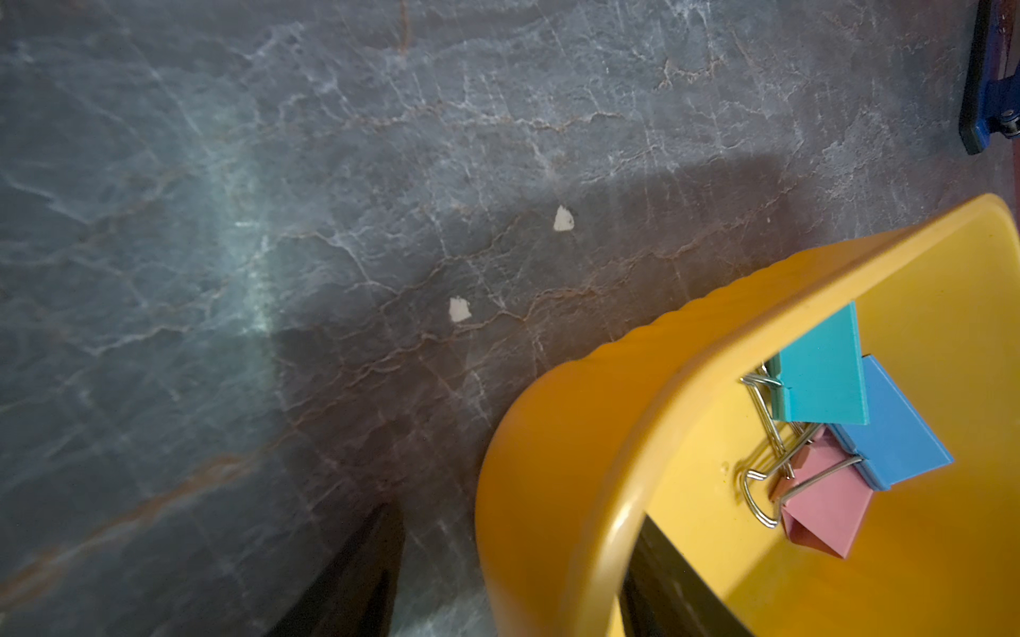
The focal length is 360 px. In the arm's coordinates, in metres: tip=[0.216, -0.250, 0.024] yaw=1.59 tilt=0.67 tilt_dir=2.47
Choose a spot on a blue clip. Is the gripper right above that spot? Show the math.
Blue clip: at (901, 449)
Where the gripper would land: (496, 506)
Gap right in the picture ≈ 0.202 m
Gap up in the picture ≈ -0.008 m (measured parallel to the ground, though from here the point appears above the landing spot)
Picture right, in the arm's axes = (cos(yaw), sin(yaw)) = (cos(1.59), sin(1.59)) = (-0.019, 1.000)
Picture up, in the arm's axes = (-sin(yaw), cos(yaw)) = (-1.000, -0.019)
Move = gap right × picture right + gap up × picture up = 0.202 × (-0.019, 1.000) + (-0.008) × (-1.000, -0.019) = (0.004, 0.202) m
Goal = tip + move = (0.216, -0.250) + (0.004, 0.202) = (0.220, -0.048) m
Distance to move = √(0.004² + 0.202²) = 0.202 m
Lined up (within 0.02 m)? 0.202 ≥ 0.02, so no
